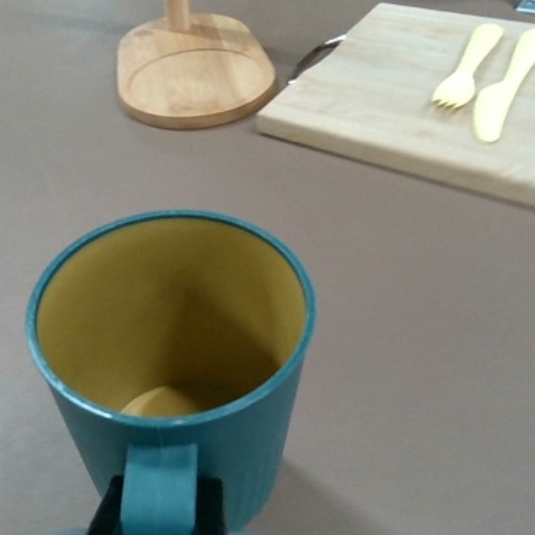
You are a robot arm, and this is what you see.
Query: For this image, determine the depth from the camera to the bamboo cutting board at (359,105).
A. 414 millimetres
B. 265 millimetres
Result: A. 414 millimetres
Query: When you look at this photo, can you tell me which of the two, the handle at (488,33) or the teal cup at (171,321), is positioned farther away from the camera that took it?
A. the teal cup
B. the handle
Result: B. the handle
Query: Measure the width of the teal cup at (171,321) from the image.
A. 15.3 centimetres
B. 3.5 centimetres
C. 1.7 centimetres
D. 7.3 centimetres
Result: D. 7.3 centimetres
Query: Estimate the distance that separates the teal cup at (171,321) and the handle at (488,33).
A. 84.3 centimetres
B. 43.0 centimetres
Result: B. 43.0 centimetres
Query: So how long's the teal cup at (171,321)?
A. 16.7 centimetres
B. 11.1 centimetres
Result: B. 11.1 centimetres
